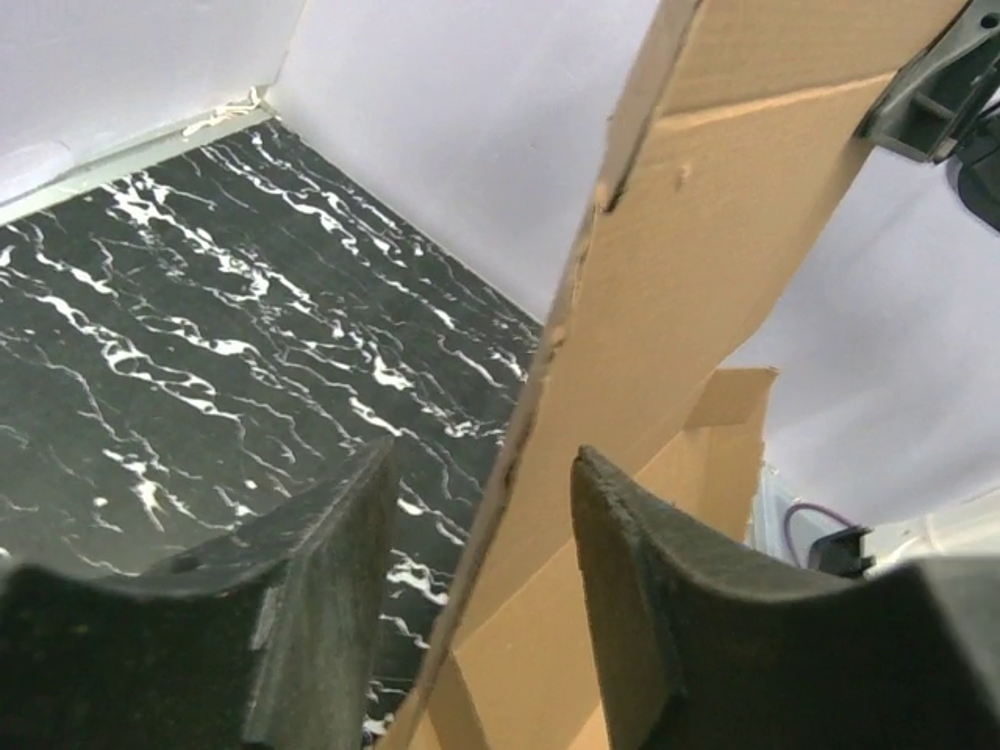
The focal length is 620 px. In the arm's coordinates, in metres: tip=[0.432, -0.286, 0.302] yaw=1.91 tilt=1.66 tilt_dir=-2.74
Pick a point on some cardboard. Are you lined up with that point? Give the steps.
Cardboard: at (735, 157)
Where the gripper would land if it went straight down: (185, 747)
Offset right in the image ~ 0.030 m
Offset up in the image ~ 0.064 m
Image right, in the arm's axes = (cos(yaw), sin(yaw)) = (cos(1.91), sin(1.91)) = (-0.333, 0.943)
Image up, in the arm's axes = (-sin(yaw), cos(yaw)) = (-0.943, -0.333)
Move = offset right * image right + offset up * image up = 0.030 * (-0.333, 0.943) + 0.064 * (-0.943, -0.333) = (-0.070, 0.007) m
Target = tip + move = (0.432, -0.286) + (-0.070, 0.007) = (0.362, -0.279) m
Length of the move = sqrt((-0.070)**2 + 0.007**2) = 0.070 m
Lined up (within 0.02 m)? 0.070 >= 0.02, so no
